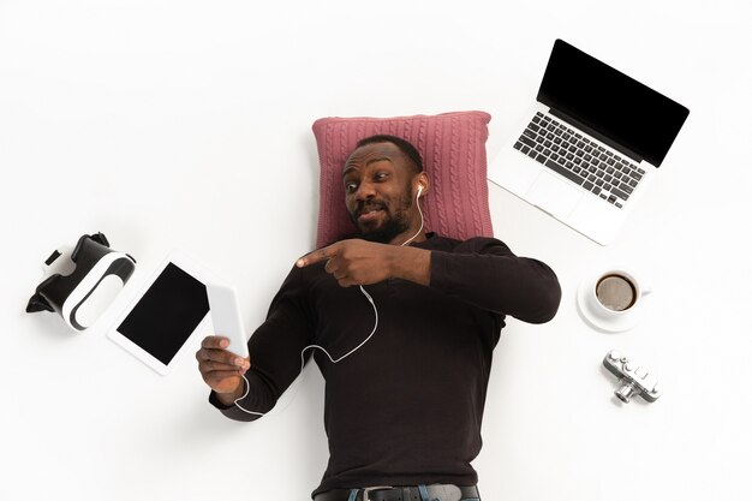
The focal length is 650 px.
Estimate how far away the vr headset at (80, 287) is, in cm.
185.2
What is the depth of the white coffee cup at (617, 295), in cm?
181.1
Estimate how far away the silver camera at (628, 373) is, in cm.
172.1
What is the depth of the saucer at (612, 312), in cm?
181.3
